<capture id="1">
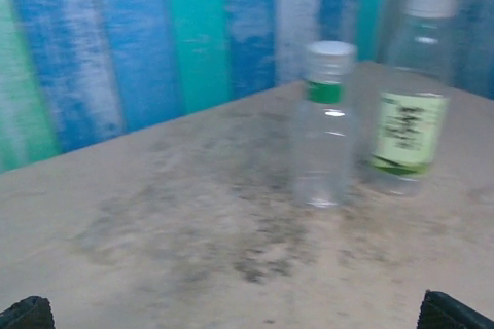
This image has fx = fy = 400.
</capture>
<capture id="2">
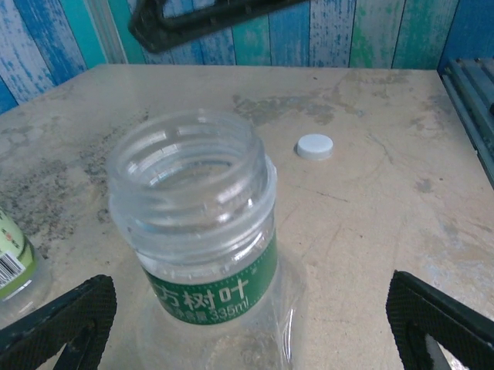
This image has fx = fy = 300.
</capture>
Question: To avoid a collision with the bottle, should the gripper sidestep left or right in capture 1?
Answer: Left.

